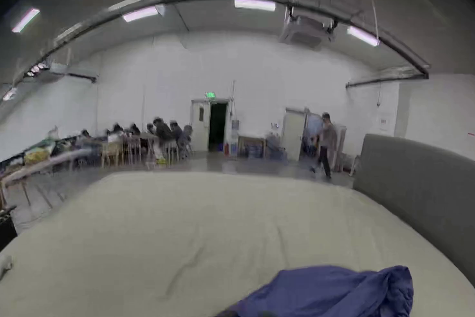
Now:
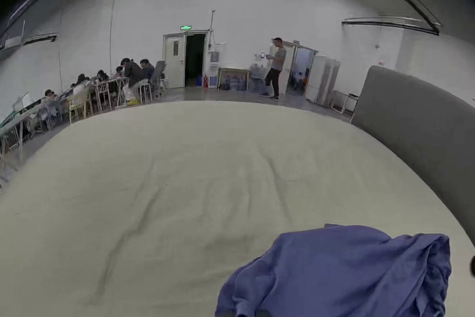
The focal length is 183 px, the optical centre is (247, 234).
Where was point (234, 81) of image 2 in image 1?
[252, 149]
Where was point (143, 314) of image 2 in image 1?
[196, 305]
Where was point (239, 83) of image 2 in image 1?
[257, 151]
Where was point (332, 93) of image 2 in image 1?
[341, 156]
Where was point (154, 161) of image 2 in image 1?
[197, 221]
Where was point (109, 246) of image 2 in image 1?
[172, 269]
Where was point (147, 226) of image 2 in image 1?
[198, 260]
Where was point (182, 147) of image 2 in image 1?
[216, 213]
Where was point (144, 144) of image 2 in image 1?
[187, 207]
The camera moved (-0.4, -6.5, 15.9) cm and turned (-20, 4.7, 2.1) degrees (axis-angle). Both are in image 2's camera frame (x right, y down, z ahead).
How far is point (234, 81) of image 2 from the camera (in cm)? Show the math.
Same point in image 1: (252, 149)
Lens distortion: too large to triangulate
Depth ≈ 452.0 cm
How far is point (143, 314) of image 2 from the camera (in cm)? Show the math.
Same point in image 1: (196, 305)
Lens distortion: too large to triangulate
Depth ≈ 16.2 cm
